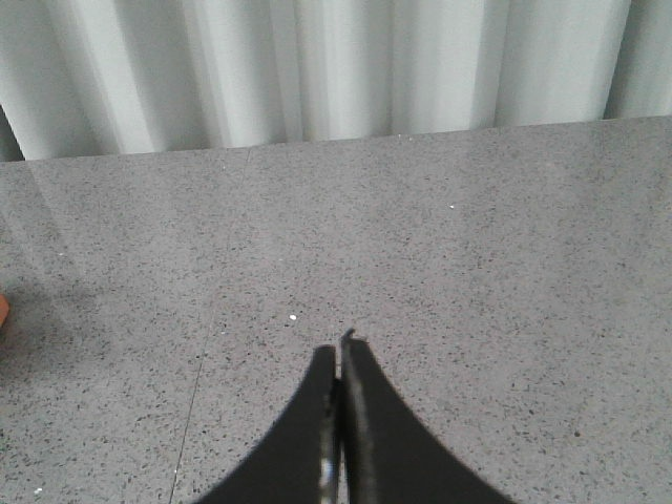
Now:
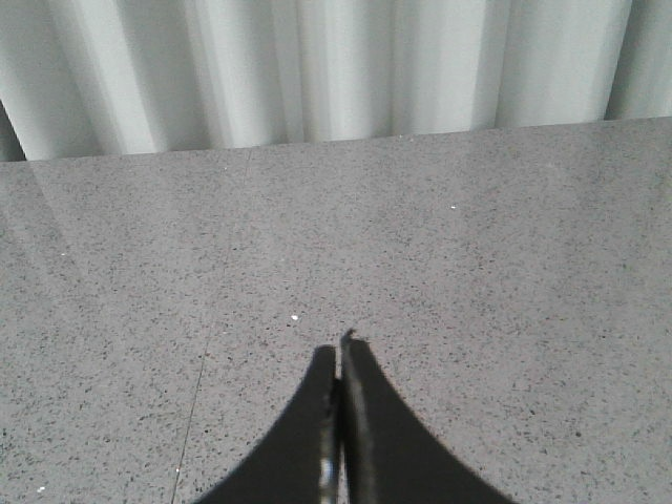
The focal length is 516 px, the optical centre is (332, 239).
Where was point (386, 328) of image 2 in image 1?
[385, 327]
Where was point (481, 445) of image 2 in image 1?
[480, 445]
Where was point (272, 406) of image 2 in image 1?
[270, 407]
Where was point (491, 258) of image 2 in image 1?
[490, 258]
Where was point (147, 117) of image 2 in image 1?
[145, 116]
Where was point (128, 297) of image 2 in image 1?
[126, 297]
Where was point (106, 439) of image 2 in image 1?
[104, 440]
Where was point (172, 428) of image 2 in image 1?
[170, 429]
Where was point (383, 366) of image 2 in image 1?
[382, 366]
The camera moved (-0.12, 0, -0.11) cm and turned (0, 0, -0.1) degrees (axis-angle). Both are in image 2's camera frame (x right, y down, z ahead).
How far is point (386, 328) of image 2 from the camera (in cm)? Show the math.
Same point in image 1: (385, 327)
Lens distortion: small
With the camera's turn undone = (385, 327) rotated by (0, 0, 0.1) degrees = (385, 327)
Parallax in x = 385 - 386 = -1 px, too small to triangulate
Depth by eye ~ 38.8 cm
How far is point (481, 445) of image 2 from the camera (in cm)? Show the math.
Same point in image 1: (480, 445)
Lens distortion: small
With the camera's turn undone = (480, 445) rotated by (0, 0, 0.1) degrees = (480, 445)
Parallax in x = 480 - 481 = -1 px, too small to triangulate
Depth by eye ~ 30.9 cm
